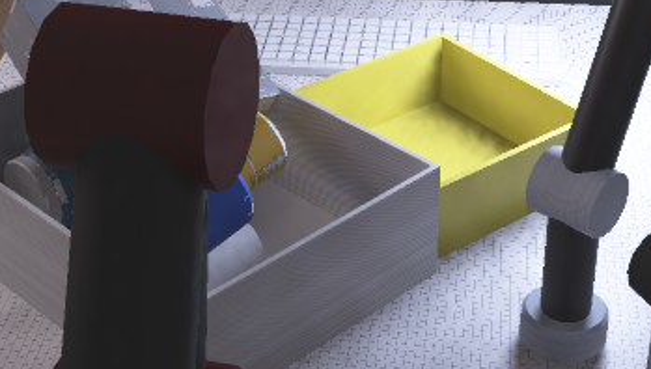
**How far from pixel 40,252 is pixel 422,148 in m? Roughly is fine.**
0.5

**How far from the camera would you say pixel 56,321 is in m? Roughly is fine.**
1.3

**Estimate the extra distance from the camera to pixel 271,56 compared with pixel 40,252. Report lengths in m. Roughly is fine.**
0.4

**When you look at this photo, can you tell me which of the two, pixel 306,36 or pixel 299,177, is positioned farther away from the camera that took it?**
pixel 306,36

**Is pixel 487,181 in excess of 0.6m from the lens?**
Yes.

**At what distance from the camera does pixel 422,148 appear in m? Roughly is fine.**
1.5

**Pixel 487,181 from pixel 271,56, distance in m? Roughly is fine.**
0.4

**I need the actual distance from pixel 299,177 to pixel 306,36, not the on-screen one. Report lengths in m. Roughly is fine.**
0.3

